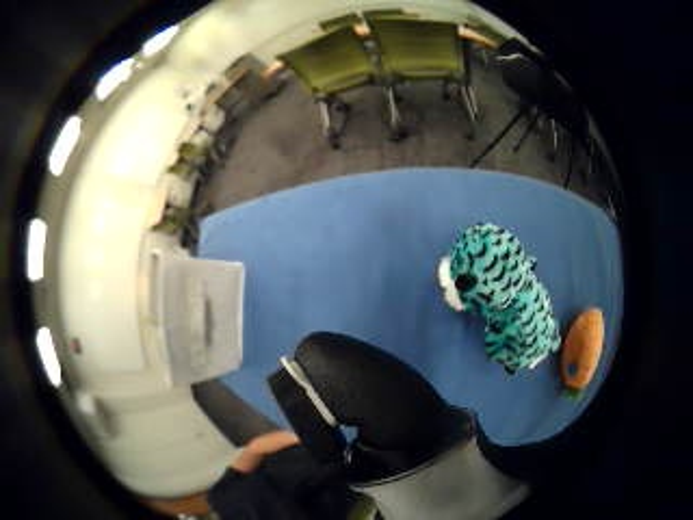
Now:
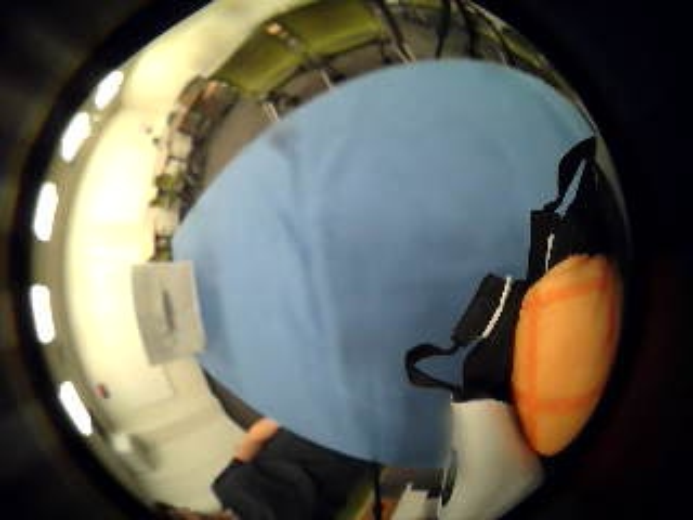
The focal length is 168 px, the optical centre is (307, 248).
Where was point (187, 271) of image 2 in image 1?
[241, 282]
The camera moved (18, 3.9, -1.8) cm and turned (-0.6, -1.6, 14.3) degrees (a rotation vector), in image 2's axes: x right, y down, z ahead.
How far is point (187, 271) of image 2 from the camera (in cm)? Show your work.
In image 1: (241, 282)
Lens distortion: too large to triangulate
Depth by eye ≈ 33.9 cm
